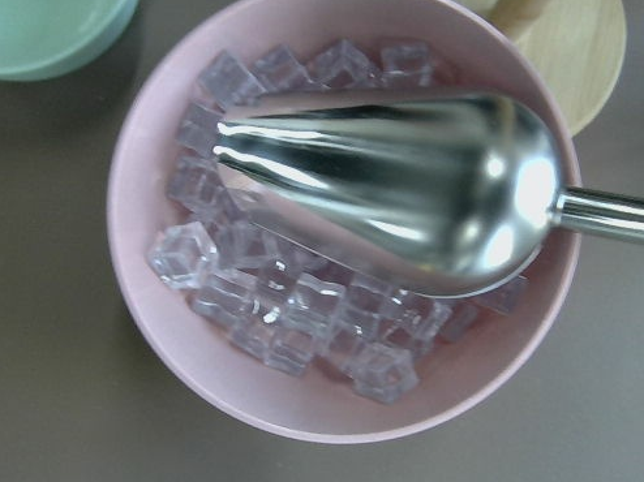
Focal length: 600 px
What is the distance between the camera and the spot at pixel <550, 450>?
0.339m.
Determine whether the spot at pixel <304, 65> is located at a distance greater than 0.19m from the camera. Return a boolean.
True
For this image, determine the depth of the spot at pixel <163, 209>.
0.275m.
Do you think the spot at pixel <634, 100> or the spot at pixel <227, 288> is closer to the camera?
The spot at pixel <227, 288>.
So how far away from us is the spot at pixel <323, 392> in this picture?
0.275m.
